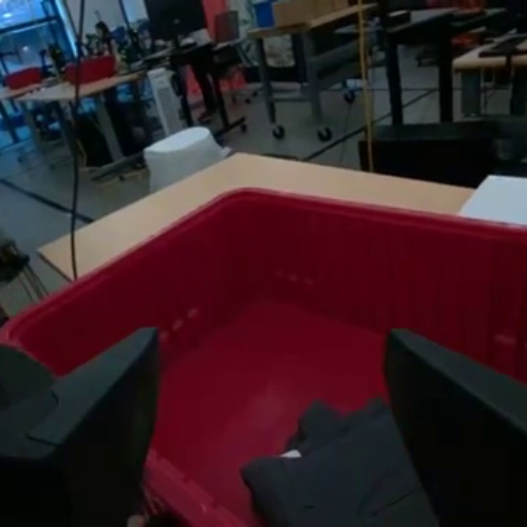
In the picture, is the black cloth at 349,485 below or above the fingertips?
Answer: Below
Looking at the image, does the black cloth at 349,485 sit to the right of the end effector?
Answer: Yes
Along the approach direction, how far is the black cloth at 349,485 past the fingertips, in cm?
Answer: About 26.4 cm
